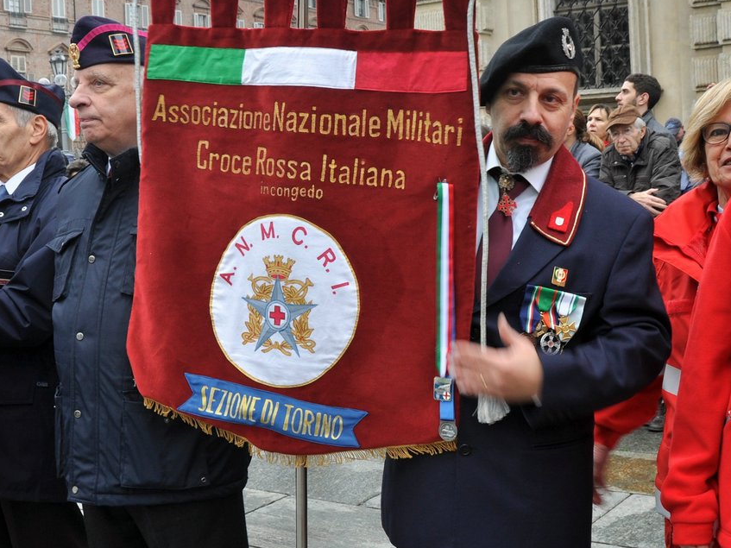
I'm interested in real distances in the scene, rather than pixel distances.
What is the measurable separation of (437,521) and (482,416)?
33cm

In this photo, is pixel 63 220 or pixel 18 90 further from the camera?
pixel 18 90

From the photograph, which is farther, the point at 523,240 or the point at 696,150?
the point at 696,150

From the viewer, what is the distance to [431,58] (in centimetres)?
250

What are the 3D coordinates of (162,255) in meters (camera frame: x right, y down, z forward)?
(-0.55, -0.05, 2.73)

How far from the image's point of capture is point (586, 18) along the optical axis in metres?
13.2

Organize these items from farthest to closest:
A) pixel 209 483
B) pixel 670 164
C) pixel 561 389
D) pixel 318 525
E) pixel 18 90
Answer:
pixel 670 164
pixel 318 525
pixel 18 90
pixel 209 483
pixel 561 389

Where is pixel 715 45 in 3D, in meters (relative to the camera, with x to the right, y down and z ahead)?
(4.20, -2.75, 12.22)

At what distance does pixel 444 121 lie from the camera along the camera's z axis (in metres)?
2.49

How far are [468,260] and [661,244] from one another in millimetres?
1109

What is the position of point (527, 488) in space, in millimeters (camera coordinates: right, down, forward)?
(404, 533, 2543)

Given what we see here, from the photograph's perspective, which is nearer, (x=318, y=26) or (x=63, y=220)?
(x=318, y=26)

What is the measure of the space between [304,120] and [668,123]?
309 inches

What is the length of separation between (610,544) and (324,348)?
294 cm

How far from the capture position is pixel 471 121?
8.12ft

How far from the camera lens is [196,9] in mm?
3428

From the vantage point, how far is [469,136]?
8.12 feet

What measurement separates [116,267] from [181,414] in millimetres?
576

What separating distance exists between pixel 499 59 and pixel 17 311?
5.97 ft

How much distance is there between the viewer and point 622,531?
517 centimetres

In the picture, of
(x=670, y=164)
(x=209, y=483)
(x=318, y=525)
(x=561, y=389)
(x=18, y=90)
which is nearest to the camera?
(x=561, y=389)

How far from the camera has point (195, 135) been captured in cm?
270

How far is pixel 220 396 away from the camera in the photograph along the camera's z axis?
2691 mm
